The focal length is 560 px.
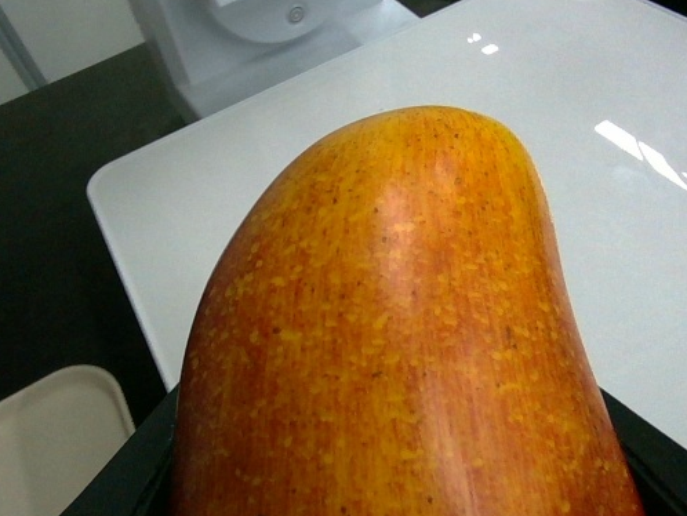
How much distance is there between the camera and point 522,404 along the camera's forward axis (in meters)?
0.062

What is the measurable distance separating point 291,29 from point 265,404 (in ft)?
1.227

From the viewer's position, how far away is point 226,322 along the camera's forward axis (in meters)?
0.070

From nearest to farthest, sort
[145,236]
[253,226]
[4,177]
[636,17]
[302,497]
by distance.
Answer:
1. [302,497]
2. [253,226]
3. [145,236]
4. [636,17]
5. [4,177]

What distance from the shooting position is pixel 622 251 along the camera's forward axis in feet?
0.808

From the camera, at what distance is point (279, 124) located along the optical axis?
0.327 m

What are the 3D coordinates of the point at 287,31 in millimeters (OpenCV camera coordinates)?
(-40, -160, 388)

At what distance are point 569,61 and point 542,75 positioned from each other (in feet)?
0.068

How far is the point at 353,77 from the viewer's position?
13.64 inches

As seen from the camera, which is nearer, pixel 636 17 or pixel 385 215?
pixel 385 215

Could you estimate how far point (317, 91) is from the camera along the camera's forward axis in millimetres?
341

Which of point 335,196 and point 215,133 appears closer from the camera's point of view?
point 335,196

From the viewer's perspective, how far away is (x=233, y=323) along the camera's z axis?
0.225 feet

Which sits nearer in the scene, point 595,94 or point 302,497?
point 302,497

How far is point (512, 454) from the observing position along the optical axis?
0.060 m

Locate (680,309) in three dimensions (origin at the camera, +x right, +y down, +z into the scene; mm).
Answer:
(134, 21, 226)

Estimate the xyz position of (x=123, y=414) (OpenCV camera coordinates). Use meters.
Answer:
(-0.121, 0.087, 0.302)

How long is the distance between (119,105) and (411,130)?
0.482 m

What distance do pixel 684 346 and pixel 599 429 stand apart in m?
0.180

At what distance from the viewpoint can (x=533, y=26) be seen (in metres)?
0.362

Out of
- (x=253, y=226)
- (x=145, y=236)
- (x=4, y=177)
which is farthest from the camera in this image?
(x=4, y=177)

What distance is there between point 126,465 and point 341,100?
0.953 ft
